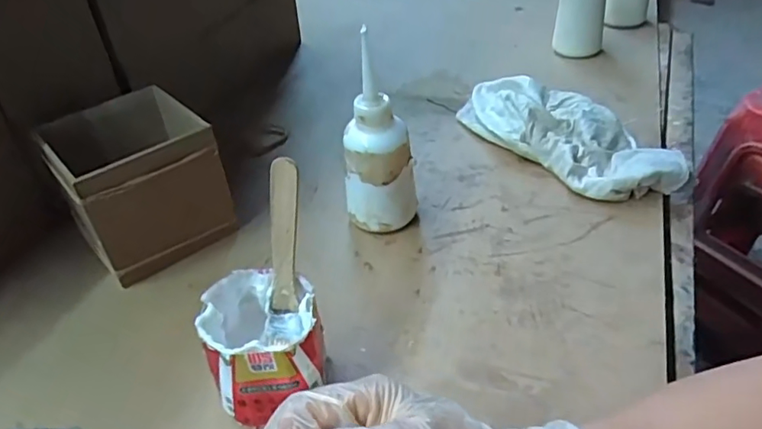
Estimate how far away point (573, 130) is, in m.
0.536
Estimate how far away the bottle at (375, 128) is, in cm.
46.2
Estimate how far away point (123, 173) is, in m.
0.432
